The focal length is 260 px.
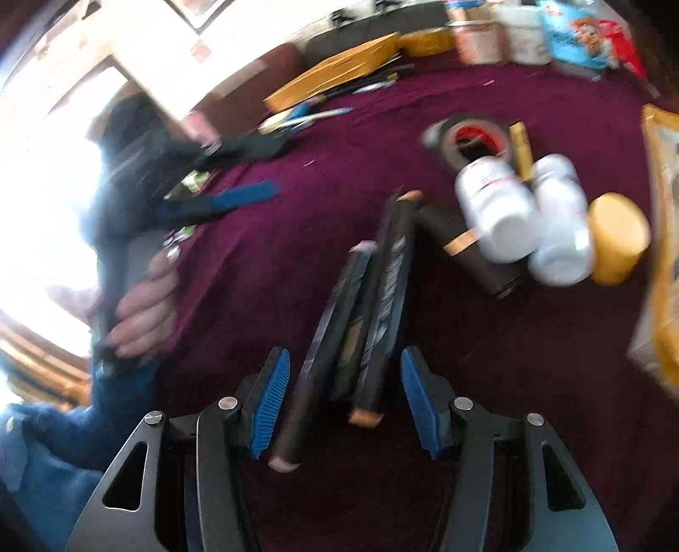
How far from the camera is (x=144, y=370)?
0.590 feet

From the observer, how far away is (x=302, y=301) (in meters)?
0.182

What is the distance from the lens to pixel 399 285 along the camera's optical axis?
0.446ft

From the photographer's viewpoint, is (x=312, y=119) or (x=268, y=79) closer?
(x=312, y=119)

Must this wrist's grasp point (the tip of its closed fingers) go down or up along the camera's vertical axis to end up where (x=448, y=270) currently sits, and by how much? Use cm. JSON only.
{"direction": "up", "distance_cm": 4.6}

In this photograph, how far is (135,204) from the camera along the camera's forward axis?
0.122m

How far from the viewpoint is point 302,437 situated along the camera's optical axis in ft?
0.400

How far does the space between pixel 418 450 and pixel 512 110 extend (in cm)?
30.3

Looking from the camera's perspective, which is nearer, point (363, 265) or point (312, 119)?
point (363, 265)

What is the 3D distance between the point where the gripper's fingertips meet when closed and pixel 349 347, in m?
0.009

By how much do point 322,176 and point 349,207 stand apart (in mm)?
72

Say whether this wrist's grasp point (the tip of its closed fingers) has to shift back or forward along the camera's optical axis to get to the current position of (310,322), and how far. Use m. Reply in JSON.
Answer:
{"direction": "forward", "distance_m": 0.041}

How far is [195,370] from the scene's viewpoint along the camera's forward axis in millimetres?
202

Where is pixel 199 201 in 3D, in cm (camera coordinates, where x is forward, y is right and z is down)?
(19.5, -12.4, -7.5)

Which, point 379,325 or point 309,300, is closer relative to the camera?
point 379,325

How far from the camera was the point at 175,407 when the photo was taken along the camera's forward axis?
193mm

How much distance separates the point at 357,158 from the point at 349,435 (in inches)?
9.48

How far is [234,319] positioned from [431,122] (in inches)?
10.71

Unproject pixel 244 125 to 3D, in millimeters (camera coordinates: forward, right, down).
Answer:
(1200, -549, -916)

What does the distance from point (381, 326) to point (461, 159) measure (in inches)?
4.88

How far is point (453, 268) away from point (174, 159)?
0.544ft

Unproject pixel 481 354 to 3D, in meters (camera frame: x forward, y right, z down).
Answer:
(0.111, 0.069, 0.033)

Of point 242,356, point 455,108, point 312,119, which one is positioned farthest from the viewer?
point 312,119

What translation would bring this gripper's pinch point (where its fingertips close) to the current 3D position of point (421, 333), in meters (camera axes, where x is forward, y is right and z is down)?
(0.003, 0.041, -0.012)

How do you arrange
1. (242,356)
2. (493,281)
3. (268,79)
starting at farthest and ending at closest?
(268,79) → (242,356) → (493,281)

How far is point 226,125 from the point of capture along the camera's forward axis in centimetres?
112.5

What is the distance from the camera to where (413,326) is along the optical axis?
0.136 metres
